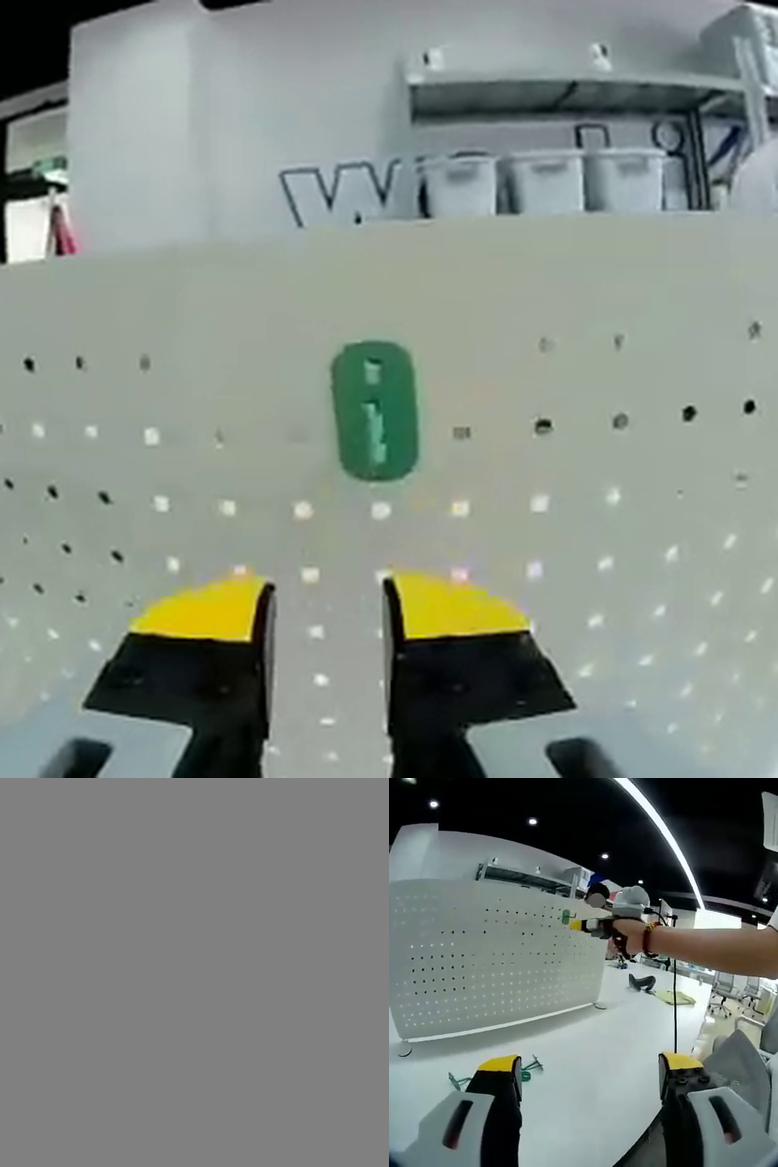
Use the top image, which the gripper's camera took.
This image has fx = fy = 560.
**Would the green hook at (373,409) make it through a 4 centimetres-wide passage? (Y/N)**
Y.

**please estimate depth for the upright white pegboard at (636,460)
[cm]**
15.7

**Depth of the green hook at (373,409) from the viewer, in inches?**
6.7

